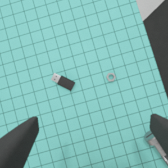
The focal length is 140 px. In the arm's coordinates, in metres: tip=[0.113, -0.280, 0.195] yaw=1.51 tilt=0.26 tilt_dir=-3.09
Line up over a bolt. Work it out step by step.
Bolt: at (154, 142)
Going straight down, the gripper lands at: (91, 99)
Offset right in the image ~ 0.087 m
Offset up in the image ~ -0.059 m
Image right, in the arm's axes = (cos(yaw), sin(yaw)) = (cos(1.51), sin(1.51)) = (0.061, 0.998)
Image up, in the arm's axes = (-sin(yaw), cos(yaw)) = (-0.998, 0.061)
Move = offset right * image right + offset up * image up = 0.087 * (0.061, 0.998) + (-0.059) * (-0.998, 0.061) = (0.064, 0.083) m
New position = tip + move = (0.113, -0.280) + (0.064, 0.083) = (0.177, -0.197) m
Distance to move = sqrt(0.064**2 + 0.083**2) = 0.105 m
Lined up already (within 0.02 m)? 0.105 >= 0.02, so no
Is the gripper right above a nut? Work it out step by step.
Nut: at (113, 76)
Going straight down, the gripper lands at: (91, 99)
Offset right in the image ~ 0.035 m
Offset up in the image ~ 0.035 m
Image right, in the arm's axes = (cos(yaw), sin(yaw)) = (cos(1.51), sin(1.51)) = (0.061, 0.998)
Image up, in the arm's axes = (-sin(yaw), cos(yaw)) = (-0.998, 0.061)
Move = offset right * image right + offset up * image up = 0.035 * (0.061, 0.998) + 0.035 * (-0.998, 0.061) = (-0.033, 0.037) m
New position = tip + move = (0.113, -0.280) + (-0.033, 0.037) = (0.080, -0.243) m
Distance to move = sqrt((-0.033)**2 + 0.037**2) = 0.050 m
Lined up (within 0.02 m)? 0.050 >= 0.02, so no
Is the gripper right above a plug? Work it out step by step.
Plug: at (63, 81)
Going straight down, the gripper lands at: (91, 99)
Offset right in the image ~ -0.044 m
Offset up in the image ~ 0.029 m
Image right, in the arm's axes = (cos(yaw), sin(yaw)) = (cos(1.51), sin(1.51)) = (0.061, 0.998)
Image up, in the arm's axes = (-sin(yaw), cos(yaw)) = (-0.998, 0.061)
Move = offset right * image right + offset up * image up = -0.044 * (0.061, 0.998) + 0.029 * (-0.998, 0.061) = (-0.032, -0.042) m
New position = tip + move = (0.113, -0.280) + (-0.032, -0.042) = (0.081, -0.322) m
Distance to move = sqrt((-0.032)**2 + (-0.042)**2) = 0.053 m
Lined up (within 0.02 m)? 0.053 >= 0.02, so no
